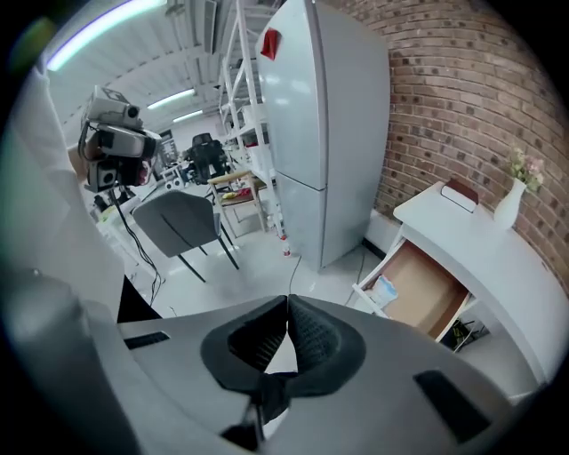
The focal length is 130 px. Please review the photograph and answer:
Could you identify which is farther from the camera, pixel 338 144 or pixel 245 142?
pixel 245 142

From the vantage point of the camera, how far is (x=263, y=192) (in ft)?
6.358

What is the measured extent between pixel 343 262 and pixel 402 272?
0.756 m

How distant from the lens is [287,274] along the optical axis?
3.800 ft

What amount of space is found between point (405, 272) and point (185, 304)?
5.235ft

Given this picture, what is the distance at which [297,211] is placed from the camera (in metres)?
0.959

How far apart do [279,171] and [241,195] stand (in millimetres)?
651

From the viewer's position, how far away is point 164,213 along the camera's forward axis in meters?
0.597

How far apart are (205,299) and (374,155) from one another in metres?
1.702

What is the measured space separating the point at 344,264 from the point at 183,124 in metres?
8.244

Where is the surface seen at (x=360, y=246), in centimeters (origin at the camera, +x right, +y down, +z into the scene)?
(77.4, 19.5, 128.8)

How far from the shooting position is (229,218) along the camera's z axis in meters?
1.954

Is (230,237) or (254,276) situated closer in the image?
(254,276)

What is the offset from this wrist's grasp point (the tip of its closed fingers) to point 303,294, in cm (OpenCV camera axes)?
(14.7, 47.6, 89.1)

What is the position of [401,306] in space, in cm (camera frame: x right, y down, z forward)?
(43.3, 29.4, 36.9)

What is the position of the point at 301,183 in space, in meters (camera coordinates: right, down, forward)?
(0.092, -0.257, 0.755)

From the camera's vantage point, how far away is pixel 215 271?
1.239 m

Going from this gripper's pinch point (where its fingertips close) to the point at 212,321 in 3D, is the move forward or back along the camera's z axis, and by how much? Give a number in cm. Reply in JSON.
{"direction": "back", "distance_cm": 4.7}

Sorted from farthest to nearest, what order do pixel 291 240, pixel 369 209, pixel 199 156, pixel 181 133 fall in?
pixel 181 133 > pixel 199 156 > pixel 291 240 > pixel 369 209

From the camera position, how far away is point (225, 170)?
2.434 meters

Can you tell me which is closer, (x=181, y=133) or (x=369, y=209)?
(x=369, y=209)

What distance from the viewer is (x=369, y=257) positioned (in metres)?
1.173

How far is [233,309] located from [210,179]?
1.336m

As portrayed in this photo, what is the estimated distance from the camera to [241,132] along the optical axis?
134.9cm

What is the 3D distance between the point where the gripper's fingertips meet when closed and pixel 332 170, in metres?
0.635

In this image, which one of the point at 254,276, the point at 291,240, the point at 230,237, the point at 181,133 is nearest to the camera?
the point at 254,276

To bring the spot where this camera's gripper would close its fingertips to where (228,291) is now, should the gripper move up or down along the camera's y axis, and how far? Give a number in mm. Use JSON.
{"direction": "down", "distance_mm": 507}
